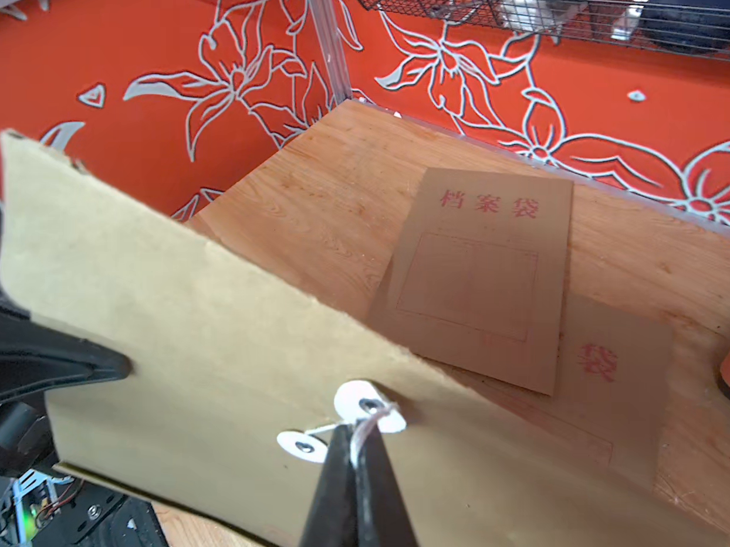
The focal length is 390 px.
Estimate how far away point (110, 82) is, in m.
0.659
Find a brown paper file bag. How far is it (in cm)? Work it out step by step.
Location: (479, 261)
Edge pixels: (393, 271), (562, 287)
Size in pixels = sqrt((562 - 393)^2 + (287 - 271)^2) = 170 px
Physical size ≈ 22.9 cm
Distance from the camera = focal length * physical size / size in pixels = 390 * 22.9 / 170 = 52.5 cm
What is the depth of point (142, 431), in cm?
20.8
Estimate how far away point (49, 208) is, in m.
0.105
